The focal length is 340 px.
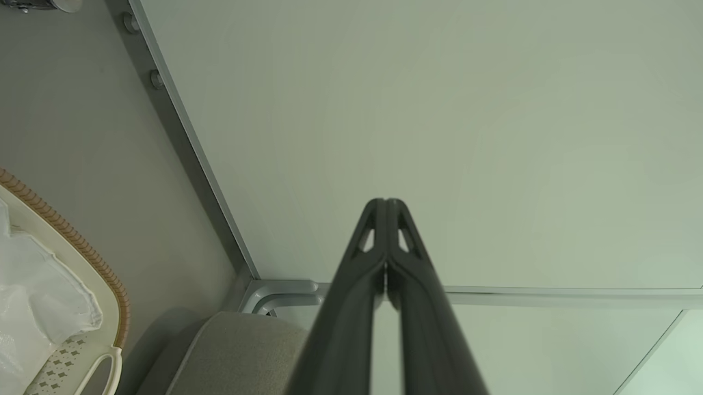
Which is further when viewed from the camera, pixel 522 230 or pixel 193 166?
pixel 193 166

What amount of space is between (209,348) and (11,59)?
525 mm

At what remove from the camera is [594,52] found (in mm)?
458

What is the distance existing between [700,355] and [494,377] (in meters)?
0.608

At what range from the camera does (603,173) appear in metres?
0.571

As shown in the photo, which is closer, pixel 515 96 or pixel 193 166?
pixel 515 96

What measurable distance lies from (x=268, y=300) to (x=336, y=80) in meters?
0.646

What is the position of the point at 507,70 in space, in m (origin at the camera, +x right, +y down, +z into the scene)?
(0.243, -0.199, 0.498)

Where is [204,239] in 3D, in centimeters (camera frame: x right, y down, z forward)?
(-34.5, 9.9, 81.1)

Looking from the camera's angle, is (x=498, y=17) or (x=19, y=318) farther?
(x=498, y=17)

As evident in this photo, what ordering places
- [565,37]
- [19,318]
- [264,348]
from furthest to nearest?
[264,348] → [565,37] → [19,318]

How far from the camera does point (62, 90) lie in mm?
491

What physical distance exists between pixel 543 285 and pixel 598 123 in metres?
0.431

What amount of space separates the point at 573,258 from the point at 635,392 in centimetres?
77.2

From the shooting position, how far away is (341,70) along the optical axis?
0.544 meters

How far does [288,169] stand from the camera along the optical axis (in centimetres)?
68.0

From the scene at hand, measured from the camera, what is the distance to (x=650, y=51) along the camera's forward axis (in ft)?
1.444

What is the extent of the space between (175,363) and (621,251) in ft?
3.048

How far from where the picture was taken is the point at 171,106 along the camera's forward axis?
70.2 centimetres

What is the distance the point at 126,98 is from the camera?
601 mm

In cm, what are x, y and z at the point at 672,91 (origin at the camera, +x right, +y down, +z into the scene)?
(50.0, -16.6, 46.5)

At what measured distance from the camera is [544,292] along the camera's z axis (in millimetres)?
797

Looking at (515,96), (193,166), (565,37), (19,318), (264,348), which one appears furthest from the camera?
(193,166)
